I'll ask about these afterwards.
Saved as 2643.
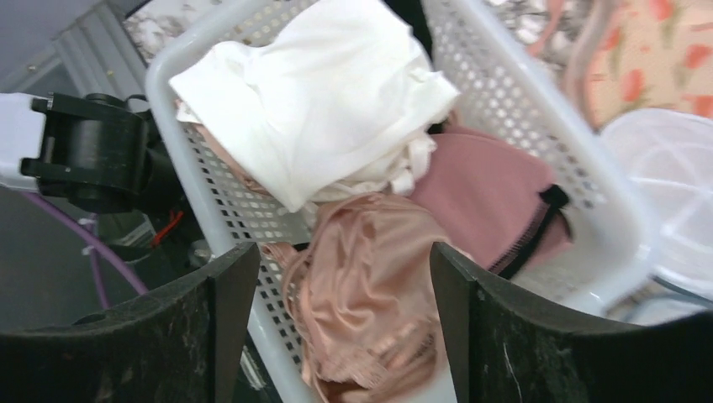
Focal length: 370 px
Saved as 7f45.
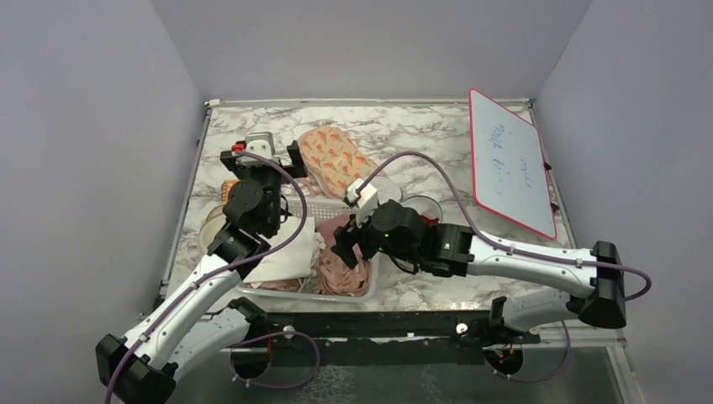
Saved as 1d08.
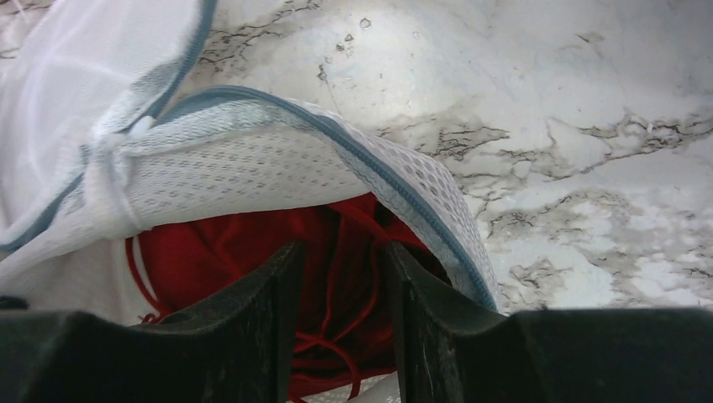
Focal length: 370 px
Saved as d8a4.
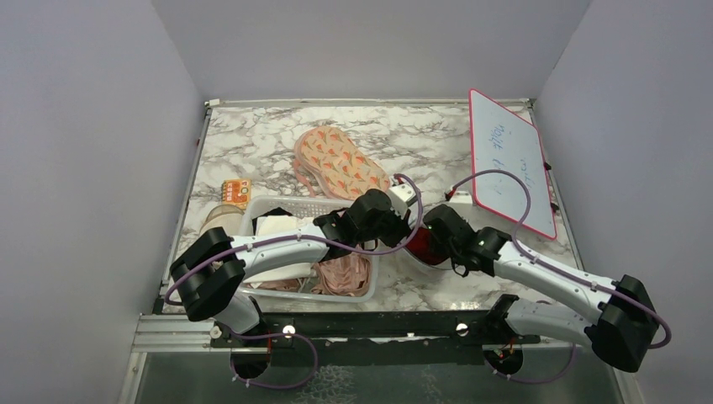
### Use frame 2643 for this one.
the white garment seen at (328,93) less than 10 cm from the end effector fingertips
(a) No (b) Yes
(a) No

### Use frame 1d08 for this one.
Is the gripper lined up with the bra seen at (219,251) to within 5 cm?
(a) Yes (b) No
(b) No

